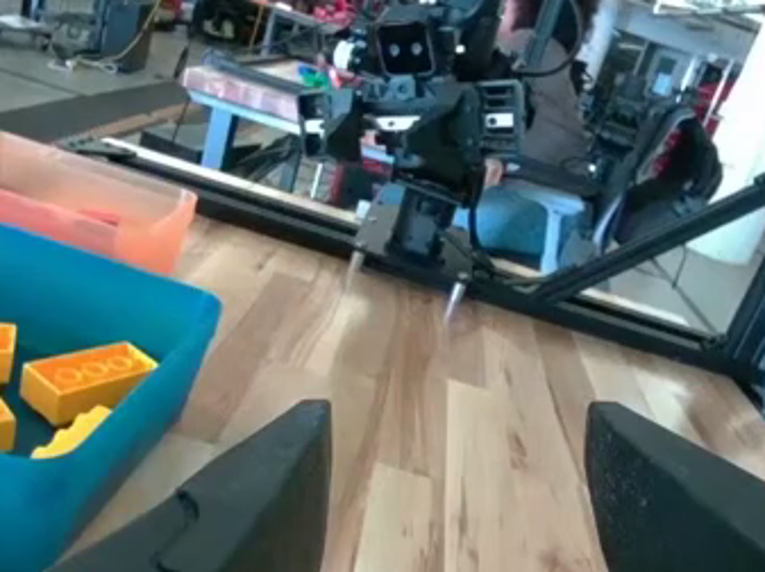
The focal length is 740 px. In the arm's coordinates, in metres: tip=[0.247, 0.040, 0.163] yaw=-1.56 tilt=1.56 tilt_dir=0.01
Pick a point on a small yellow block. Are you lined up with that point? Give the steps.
Small yellow block: at (73, 382)
Spot straight below the gripper: below the picture
Offset right in the picture ≈ -0.141 m
Offset up in the picture ≈ 0.238 m
Picture right, in the arm's axes = (cos(yaw), sin(yaw)) = (cos(-1.56), sin(-1.56)) = (0.011, -1.000)
Picture up, in the arm's axes = (-sin(yaw), cos(yaw)) = (1.000, 0.011)
Move = offset right · picture right + offset up · picture up = -0.141 · (0.011, -1.000) + 0.238 · (1.000, 0.011) = (0.236, 0.144) m
Target = tip + move = (0.247, 0.040) + (0.236, 0.144) = (0.483, 0.184) m
Distance to move = √(0.236² + 0.144²) = 0.276 m
Lined up (within 0.02 m)? 0.276 ≥ 0.02, so no
